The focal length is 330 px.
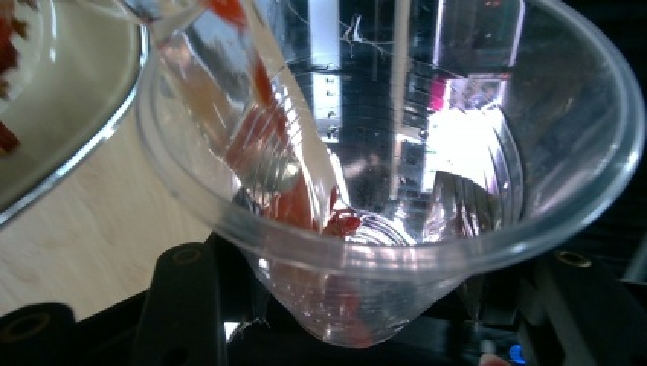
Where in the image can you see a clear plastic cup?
(382, 153)

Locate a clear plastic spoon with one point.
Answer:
(260, 115)

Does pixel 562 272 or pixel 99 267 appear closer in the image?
pixel 562 272

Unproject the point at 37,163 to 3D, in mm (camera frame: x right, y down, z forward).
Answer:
(-90, -6, 104)

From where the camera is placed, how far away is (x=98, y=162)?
0.26 m

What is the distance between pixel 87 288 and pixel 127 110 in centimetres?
20.4

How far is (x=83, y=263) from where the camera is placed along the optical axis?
252 mm

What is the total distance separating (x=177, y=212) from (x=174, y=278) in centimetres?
31.1

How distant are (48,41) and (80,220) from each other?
17.2 centimetres

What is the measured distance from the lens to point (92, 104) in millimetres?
120

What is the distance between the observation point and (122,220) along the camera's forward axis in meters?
0.28

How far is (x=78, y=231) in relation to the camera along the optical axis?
9.68 inches

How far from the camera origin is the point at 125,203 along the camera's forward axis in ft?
0.93

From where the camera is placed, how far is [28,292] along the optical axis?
218 mm

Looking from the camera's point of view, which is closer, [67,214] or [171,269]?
[171,269]

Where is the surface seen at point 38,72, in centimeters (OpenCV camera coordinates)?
(-10.1, -3.9, 11.7)

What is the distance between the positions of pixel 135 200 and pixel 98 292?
0.08 m

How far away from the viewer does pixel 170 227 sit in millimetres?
340

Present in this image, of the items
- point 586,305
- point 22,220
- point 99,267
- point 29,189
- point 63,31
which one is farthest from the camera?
point 99,267
